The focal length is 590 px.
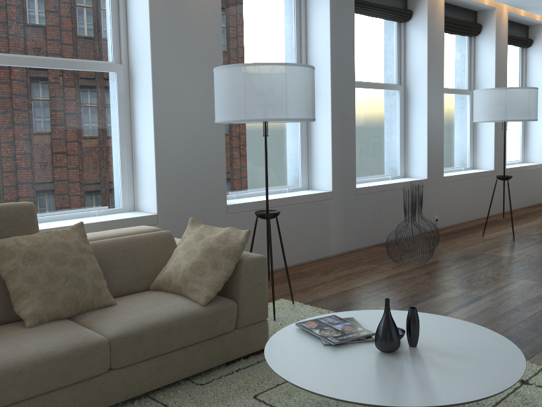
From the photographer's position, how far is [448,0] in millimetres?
7667

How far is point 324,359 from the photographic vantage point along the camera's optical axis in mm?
2288

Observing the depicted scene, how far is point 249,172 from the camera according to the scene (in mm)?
5629

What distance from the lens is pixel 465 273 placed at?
5.22 m

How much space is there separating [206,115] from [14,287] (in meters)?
2.37

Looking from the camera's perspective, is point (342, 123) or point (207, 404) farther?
point (342, 123)

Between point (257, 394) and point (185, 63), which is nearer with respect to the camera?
point (257, 394)

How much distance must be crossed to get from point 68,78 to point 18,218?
5.24ft

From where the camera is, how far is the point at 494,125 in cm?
843

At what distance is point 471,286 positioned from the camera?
478 cm

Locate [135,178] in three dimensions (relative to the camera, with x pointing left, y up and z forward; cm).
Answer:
(109, 20, 474)

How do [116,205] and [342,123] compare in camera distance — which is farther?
[342,123]

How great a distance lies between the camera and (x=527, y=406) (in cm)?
268

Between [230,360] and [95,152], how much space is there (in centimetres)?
212

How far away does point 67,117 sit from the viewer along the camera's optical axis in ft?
14.3

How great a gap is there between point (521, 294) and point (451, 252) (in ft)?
5.32

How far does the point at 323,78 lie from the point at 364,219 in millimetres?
1596

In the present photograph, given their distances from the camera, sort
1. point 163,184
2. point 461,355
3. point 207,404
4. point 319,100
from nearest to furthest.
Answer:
point 461,355 < point 207,404 < point 163,184 < point 319,100

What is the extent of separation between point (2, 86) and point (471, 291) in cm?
378

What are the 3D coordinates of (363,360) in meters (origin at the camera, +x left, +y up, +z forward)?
(-0.36, -0.60, 2.26)

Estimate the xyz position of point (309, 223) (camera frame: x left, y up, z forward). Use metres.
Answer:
(-0.39, -0.20, 5.78)

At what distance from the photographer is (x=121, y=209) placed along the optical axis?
471cm

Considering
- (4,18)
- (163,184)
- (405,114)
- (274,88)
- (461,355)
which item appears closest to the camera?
(461,355)
